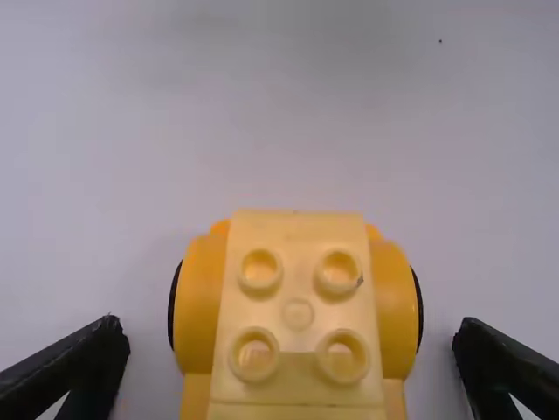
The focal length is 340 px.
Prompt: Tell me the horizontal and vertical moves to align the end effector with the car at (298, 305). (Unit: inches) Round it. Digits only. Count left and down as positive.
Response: (0, -1)

